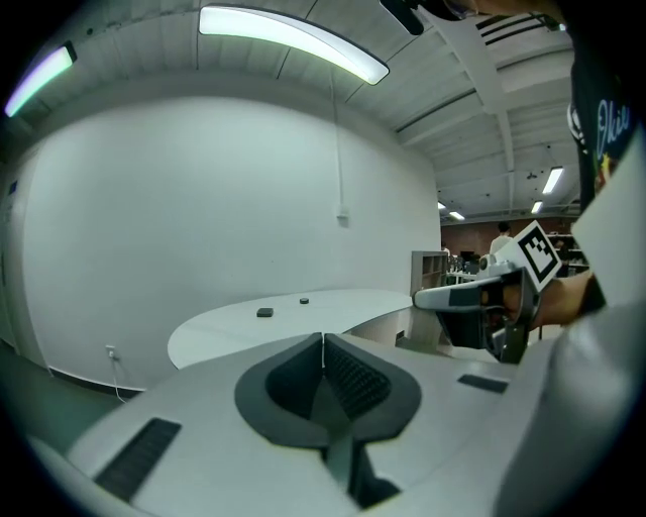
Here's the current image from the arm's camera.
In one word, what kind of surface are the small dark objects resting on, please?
Table
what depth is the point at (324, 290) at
43.9 inches.
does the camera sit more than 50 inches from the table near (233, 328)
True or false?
False.
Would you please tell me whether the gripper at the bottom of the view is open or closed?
The gripper looks closed or nearly closed, with its two dark fingers close together.
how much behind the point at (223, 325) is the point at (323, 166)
22.5 inches.
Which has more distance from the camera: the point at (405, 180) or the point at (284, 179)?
The point at (405, 180).
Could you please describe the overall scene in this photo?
A wide, fisheye view shows an indoor room with a plain white wall, a pale ceiling and bright strip lights. A white table with a curved edge holds a couple of small dark objects, and dark gripper fingers are in the foreground. On the right, someone's arm is near a handheld device with a black-and-white square marker, and there are shelves and another person further back.
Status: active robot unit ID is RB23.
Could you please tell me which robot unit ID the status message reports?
The reported robot unit ID is RB23.
